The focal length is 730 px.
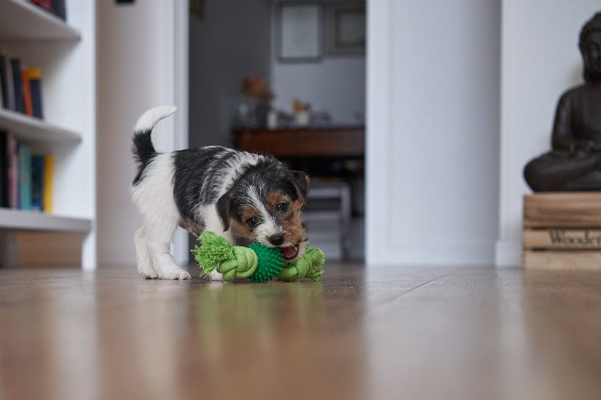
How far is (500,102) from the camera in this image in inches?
162

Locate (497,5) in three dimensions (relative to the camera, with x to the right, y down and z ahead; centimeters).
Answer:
(113, -112, 417)

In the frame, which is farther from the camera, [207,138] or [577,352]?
[207,138]

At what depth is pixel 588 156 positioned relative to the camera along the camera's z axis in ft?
9.87

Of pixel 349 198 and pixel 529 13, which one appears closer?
pixel 529 13

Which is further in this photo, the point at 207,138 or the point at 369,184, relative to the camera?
the point at 207,138

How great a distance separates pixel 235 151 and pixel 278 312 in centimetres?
95

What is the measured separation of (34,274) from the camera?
2.25 meters

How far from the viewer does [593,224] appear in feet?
9.82

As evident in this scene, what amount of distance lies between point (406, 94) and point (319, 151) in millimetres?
1867

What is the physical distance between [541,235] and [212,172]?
72.5 inches

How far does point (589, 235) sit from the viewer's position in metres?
2.99

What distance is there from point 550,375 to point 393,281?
1129 mm

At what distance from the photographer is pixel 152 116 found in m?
1.88

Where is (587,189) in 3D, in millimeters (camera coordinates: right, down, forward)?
(1199, -42, 3034)

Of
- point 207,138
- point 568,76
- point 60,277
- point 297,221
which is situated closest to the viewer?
point 297,221

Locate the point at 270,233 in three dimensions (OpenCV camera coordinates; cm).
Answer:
(-6, 7, 151)

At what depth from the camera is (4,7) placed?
3.14 meters

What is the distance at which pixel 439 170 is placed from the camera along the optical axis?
13.9 feet

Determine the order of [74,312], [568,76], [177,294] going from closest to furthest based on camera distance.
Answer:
[74,312]
[177,294]
[568,76]

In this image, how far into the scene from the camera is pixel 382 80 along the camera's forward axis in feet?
14.0

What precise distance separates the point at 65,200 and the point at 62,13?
91 cm

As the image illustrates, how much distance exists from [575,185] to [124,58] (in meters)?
2.76
